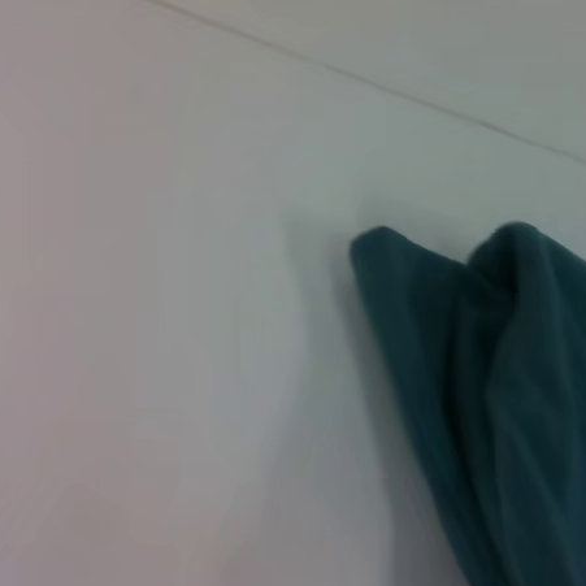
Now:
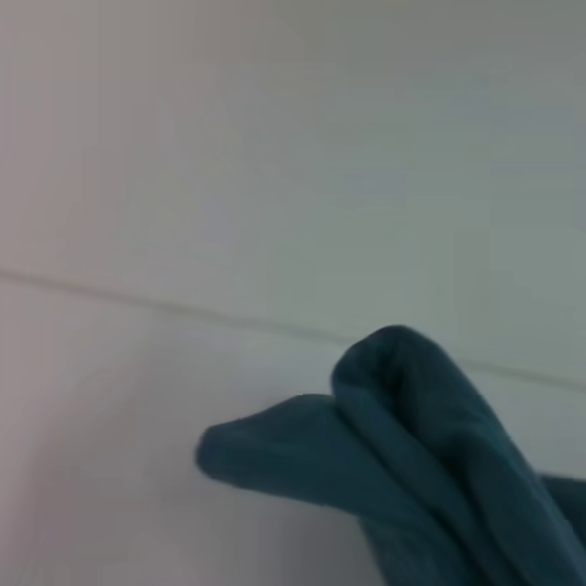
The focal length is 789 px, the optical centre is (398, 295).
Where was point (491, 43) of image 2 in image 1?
out of view
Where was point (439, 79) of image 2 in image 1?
out of view
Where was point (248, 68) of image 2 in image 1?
out of view
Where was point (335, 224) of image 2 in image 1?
out of view
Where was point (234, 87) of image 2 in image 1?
out of view
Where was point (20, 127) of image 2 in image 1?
out of view
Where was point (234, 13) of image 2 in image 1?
out of view
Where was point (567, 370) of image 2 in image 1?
[543, 142]
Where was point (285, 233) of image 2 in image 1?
out of view
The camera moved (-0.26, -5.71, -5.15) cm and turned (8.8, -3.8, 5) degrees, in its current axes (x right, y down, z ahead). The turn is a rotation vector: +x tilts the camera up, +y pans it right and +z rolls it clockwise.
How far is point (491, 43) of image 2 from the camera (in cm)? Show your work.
Same point in image 1: out of view, so can't triangulate
Depth by eye ≈ 61.9 cm
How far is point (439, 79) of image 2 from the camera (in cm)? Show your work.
Same point in image 1: out of view, so can't triangulate
Depth by eye ≈ 55.1 cm
